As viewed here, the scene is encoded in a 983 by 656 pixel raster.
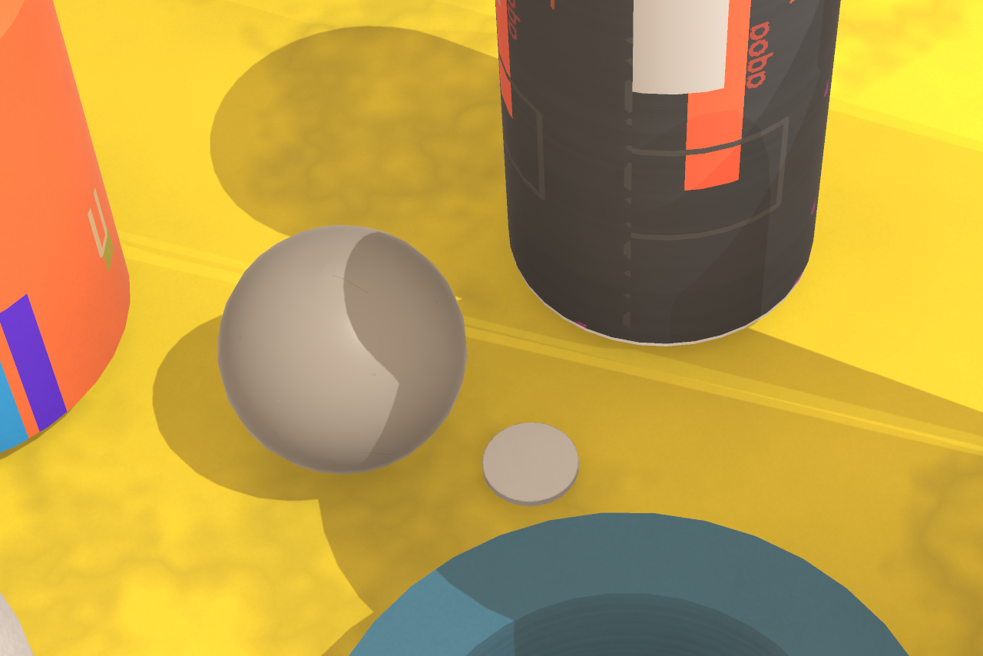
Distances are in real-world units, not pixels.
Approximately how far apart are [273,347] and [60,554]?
0.214 ft

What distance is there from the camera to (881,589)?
0.405 meters

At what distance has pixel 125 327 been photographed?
45.4 cm

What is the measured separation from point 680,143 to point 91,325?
0.126 m

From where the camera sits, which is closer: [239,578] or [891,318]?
[239,578]

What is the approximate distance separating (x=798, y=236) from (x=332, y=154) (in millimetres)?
113

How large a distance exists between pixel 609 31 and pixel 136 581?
0.467 ft

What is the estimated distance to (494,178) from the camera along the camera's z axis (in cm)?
47.6

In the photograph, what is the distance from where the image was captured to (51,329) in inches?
16.33

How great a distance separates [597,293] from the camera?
431 mm

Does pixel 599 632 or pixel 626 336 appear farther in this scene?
pixel 626 336

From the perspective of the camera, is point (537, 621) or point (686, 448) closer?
point (537, 621)

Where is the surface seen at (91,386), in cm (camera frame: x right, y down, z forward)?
(-8.3, 1.2, 43.6)

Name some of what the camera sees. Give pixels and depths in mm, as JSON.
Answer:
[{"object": "coin", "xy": [531, 464], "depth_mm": 424}]

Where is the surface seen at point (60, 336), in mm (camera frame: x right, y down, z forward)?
(-86, 2, 418)

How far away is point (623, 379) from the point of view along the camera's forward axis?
43.9cm

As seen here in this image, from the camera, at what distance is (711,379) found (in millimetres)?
438

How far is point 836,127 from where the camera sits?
481 mm
